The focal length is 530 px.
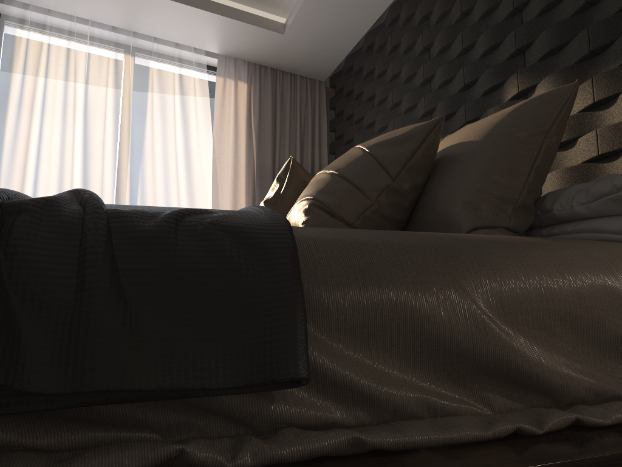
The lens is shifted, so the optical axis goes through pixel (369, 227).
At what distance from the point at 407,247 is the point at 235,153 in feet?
11.7

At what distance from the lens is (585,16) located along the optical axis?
2.06 meters

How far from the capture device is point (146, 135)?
3.86 metres

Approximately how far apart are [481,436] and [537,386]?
0.16 meters

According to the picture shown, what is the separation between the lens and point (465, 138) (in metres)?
1.58

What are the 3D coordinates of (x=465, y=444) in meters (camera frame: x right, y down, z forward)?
(0.13, 0.30, 0.74)

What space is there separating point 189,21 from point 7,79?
1222mm

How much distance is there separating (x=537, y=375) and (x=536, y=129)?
850mm

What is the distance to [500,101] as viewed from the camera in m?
2.50

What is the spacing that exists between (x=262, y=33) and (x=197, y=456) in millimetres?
3793

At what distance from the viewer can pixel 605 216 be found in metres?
1.37

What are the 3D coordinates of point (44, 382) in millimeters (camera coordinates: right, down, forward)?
(-335, 158, 550)

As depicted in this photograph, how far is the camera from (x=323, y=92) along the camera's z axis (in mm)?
4757

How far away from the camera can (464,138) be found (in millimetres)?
1578

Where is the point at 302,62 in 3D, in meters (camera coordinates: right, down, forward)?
(-0.56, -1.36, 4.40)

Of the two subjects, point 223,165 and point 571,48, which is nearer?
point 571,48

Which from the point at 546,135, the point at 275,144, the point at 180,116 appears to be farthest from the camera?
the point at 275,144

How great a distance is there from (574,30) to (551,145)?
84cm

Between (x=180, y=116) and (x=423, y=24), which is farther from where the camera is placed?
(x=180, y=116)

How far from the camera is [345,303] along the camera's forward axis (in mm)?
759

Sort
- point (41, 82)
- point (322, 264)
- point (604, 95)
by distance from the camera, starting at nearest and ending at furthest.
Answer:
1. point (322, 264)
2. point (604, 95)
3. point (41, 82)

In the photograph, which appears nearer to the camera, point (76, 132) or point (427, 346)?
point (427, 346)

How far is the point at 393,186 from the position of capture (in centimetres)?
154
